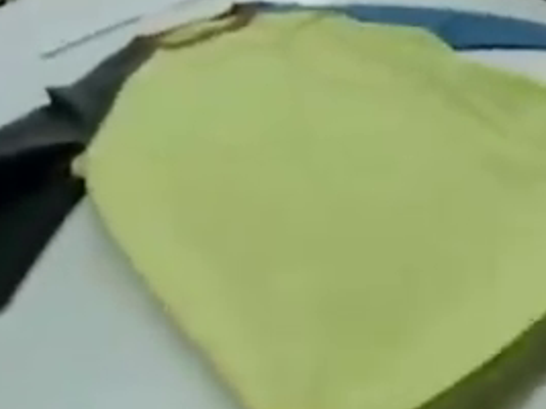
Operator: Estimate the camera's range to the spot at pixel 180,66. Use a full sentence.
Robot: The z-distance from the camera to the spot at pixel 180,66 is 35.6 cm.
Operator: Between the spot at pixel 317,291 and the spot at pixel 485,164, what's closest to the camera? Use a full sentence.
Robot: Of the spot at pixel 317,291 and the spot at pixel 485,164, the camera is closer to the spot at pixel 317,291.
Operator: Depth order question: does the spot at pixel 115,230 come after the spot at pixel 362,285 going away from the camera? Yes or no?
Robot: Yes.
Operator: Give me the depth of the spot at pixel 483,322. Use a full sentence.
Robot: The distance between the lens and the spot at pixel 483,322 is 16.0 cm.
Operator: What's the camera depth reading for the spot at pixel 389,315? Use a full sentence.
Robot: The spot at pixel 389,315 appears at a camera distance of 16.7 cm.
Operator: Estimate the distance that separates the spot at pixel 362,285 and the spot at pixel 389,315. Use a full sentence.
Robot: A string stretched from the spot at pixel 362,285 to the spot at pixel 389,315 would measure 1.9 cm.
